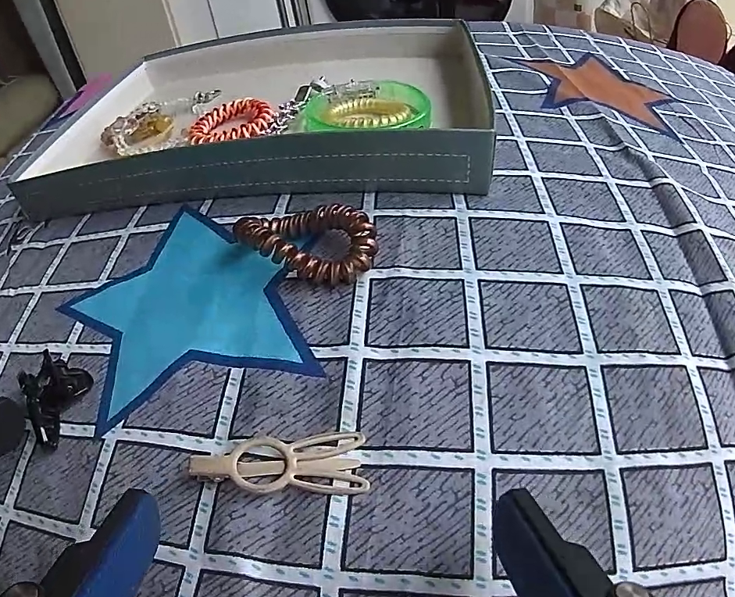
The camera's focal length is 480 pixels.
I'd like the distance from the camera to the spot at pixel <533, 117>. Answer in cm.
28 cm from the camera.
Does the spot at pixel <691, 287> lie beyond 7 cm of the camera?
Yes
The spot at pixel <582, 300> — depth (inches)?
The depth is 7 in.
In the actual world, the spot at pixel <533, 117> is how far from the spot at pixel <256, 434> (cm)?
approx 26 cm
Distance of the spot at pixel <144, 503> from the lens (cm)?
Looks like 10 cm.
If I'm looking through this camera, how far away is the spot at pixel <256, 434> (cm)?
It's roughly 15 cm from the lens.
